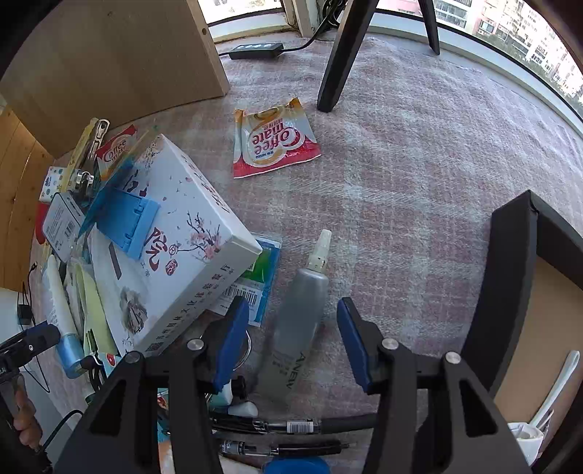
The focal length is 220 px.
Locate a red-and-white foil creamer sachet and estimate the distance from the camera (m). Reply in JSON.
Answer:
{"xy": [273, 142], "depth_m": 0.152}

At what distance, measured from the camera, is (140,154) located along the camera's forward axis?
0.135 meters

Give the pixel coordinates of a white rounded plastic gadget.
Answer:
(525, 436)

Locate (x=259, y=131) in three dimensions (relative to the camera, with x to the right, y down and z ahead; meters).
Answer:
(-0.024, -0.084, 0.153)

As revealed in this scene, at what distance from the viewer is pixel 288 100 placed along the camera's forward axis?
16.3 cm

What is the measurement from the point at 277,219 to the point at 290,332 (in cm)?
7.0

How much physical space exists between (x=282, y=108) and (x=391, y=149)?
87mm

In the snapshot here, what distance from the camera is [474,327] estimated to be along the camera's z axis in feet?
0.338

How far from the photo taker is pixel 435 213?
127 mm

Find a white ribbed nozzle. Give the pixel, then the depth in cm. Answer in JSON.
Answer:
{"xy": [319, 254], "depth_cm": 13.3}

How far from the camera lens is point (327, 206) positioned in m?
0.141

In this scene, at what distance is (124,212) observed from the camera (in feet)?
0.386

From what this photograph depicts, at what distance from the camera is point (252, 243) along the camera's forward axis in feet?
0.391

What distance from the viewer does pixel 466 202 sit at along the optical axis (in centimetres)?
12.3

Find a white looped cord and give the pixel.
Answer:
[558, 387]

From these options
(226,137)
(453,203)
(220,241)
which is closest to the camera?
(220,241)

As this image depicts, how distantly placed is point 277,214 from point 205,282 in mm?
64

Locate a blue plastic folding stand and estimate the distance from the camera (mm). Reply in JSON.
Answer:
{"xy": [124, 222], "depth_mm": 115}

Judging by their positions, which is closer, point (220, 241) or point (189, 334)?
point (220, 241)

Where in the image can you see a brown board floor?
(550,328)

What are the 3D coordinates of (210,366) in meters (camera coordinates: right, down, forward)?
(-0.029, 0.043, 0.066)

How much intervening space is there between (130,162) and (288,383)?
0.614 ft

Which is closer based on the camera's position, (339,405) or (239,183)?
(339,405)
